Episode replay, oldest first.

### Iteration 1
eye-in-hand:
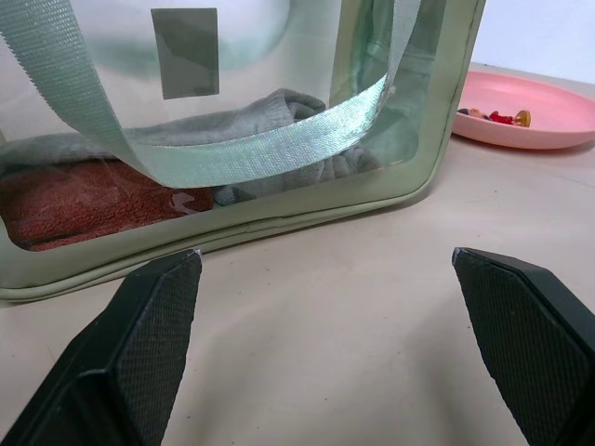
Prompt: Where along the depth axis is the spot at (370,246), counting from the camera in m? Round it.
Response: 0.20 m

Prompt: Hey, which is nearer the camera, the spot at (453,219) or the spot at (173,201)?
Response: The spot at (173,201)

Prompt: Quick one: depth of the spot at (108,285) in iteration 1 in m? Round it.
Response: 0.17 m

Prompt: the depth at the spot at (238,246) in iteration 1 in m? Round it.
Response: 0.20 m


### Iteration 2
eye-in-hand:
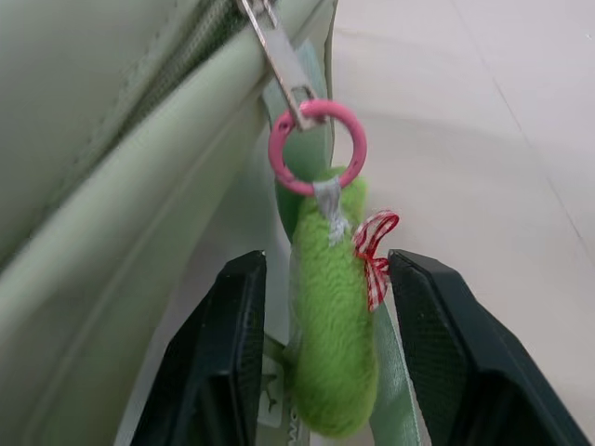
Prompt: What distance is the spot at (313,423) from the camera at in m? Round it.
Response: 0.08 m

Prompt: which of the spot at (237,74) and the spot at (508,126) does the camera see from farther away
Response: The spot at (508,126)

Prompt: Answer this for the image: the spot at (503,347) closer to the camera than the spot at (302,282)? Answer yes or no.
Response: Yes


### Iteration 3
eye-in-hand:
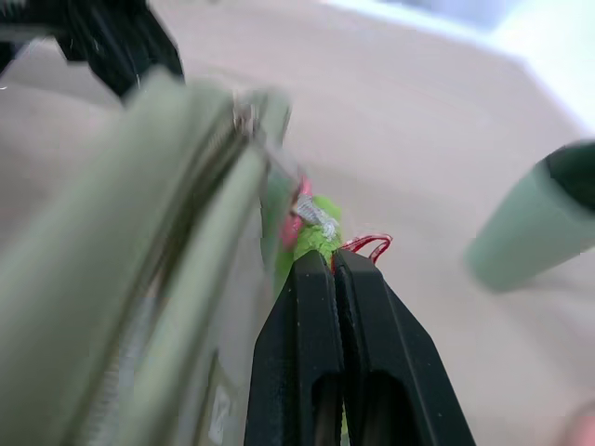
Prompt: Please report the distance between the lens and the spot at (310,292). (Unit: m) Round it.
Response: 0.07 m

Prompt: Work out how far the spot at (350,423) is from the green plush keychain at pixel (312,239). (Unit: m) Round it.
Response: 0.05 m

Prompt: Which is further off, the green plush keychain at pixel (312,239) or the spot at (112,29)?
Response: The spot at (112,29)


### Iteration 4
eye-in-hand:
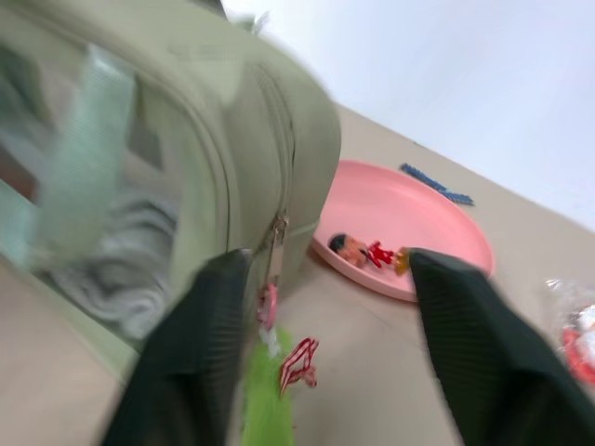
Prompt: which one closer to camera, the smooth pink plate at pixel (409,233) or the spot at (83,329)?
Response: The spot at (83,329)

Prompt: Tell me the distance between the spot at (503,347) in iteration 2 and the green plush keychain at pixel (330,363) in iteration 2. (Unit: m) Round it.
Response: 0.04 m

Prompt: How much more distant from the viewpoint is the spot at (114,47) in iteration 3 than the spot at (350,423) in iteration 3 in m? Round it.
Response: 0.08 m

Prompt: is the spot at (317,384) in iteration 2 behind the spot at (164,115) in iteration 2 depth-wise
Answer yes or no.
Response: Yes

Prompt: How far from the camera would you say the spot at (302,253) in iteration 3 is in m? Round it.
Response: 0.10 m

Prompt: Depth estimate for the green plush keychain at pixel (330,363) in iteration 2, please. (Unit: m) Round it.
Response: 0.08 m

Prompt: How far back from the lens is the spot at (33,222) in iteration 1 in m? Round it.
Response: 0.15 m

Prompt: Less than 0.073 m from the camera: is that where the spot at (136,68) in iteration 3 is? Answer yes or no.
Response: No

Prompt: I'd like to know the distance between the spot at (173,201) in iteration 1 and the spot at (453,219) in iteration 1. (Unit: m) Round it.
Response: 0.16 m

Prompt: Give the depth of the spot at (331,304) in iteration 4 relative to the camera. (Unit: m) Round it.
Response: 0.27 m

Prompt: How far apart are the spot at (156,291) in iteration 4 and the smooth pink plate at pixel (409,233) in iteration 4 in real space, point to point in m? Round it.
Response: 0.26 m

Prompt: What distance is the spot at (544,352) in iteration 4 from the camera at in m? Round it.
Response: 0.06 m

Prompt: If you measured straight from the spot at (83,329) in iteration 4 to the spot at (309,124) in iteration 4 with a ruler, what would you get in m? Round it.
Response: 0.17 m

